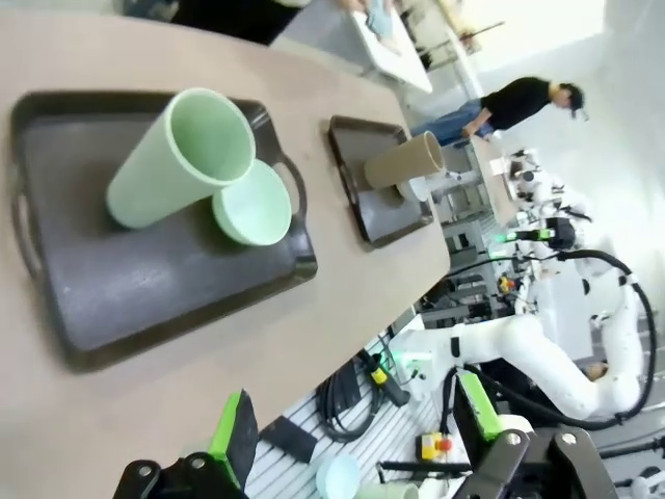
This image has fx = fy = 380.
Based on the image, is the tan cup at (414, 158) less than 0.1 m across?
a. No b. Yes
b
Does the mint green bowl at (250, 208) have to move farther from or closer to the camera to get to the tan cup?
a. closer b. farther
b
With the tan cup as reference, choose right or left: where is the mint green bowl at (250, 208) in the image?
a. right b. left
b
